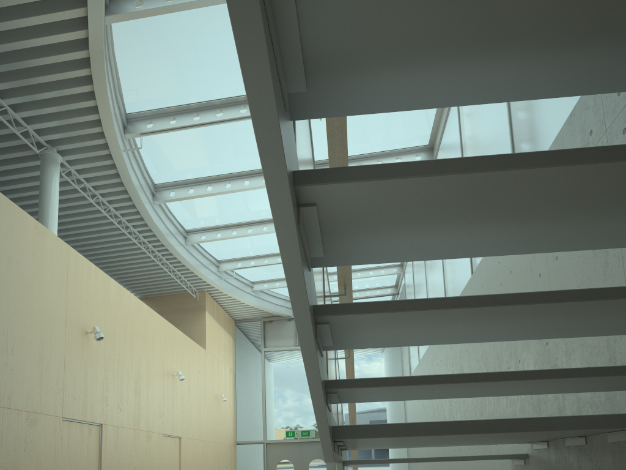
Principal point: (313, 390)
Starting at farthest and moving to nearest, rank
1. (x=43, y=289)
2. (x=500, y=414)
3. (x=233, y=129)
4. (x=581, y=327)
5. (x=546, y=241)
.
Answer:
(x=233, y=129), (x=43, y=289), (x=500, y=414), (x=581, y=327), (x=546, y=241)

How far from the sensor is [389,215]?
130 cm

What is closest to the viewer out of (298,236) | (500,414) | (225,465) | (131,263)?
(298,236)

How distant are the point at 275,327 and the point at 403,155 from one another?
756 cm

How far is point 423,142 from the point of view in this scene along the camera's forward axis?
7.88 m

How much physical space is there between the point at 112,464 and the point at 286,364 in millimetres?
8132

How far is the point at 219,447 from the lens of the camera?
12.6 m

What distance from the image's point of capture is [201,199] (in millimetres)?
8833

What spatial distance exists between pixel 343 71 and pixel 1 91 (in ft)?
19.6

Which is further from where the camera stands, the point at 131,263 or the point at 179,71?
the point at 131,263

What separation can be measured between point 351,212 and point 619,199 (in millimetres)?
653

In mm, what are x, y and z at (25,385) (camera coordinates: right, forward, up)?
(-2910, 5265, 48)

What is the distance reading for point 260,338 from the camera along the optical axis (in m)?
14.9

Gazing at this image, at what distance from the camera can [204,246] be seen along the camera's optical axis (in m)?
10.8

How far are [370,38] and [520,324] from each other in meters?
1.11

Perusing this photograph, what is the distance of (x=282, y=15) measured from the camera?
0.89 meters

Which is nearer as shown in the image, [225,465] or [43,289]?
[43,289]

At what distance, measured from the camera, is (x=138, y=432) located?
795cm

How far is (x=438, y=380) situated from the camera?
2032 millimetres

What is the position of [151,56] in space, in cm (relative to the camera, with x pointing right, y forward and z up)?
(-176, 566, 364)

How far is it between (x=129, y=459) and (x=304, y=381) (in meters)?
7.54

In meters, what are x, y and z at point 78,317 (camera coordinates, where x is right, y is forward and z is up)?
(-2.87, 6.35, 0.89)

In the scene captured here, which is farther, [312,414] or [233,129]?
[312,414]
